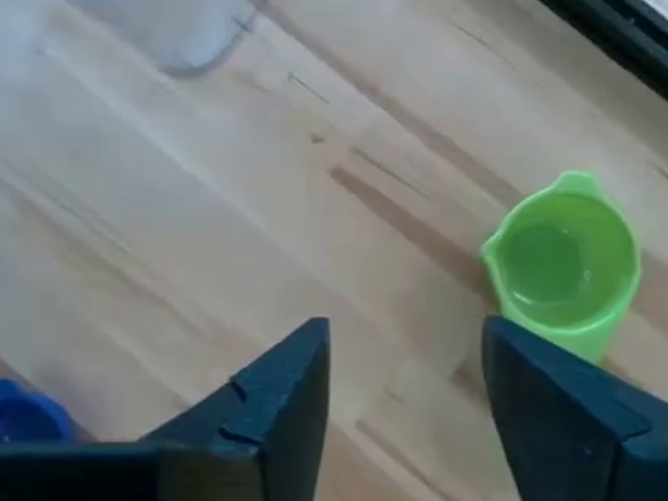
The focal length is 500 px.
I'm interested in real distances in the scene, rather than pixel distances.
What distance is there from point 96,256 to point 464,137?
200 mm

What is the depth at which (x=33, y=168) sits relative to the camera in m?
0.271

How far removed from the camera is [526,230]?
243mm

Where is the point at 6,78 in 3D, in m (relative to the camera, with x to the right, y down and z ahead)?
(-0.173, -0.091, 0.274)

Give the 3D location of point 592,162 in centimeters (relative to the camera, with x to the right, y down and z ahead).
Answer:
(13.4, -4.6, 25.1)

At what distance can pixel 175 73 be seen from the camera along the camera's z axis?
26.8cm

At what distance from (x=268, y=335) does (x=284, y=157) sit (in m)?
0.092

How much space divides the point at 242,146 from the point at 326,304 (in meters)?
0.093

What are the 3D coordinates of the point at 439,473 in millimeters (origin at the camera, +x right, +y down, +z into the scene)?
(54, 113, 251)

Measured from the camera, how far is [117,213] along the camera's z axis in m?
0.267

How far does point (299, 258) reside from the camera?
0.259 meters

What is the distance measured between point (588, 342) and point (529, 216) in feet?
0.204

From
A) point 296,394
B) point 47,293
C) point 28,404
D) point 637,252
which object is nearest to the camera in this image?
point 296,394

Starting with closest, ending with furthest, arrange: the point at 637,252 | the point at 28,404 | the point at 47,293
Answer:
the point at 637,252, the point at 28,404, the point at 47,293

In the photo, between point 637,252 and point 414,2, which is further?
point 414,2

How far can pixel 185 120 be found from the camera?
0.267m

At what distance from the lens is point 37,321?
10.51 inches

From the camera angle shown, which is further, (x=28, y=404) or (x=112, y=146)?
(x=112, y=146)

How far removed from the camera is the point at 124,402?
26.2 centimetres

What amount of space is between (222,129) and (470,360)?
0.573 feet

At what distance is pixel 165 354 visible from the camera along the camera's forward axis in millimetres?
262

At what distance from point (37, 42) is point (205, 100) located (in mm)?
96
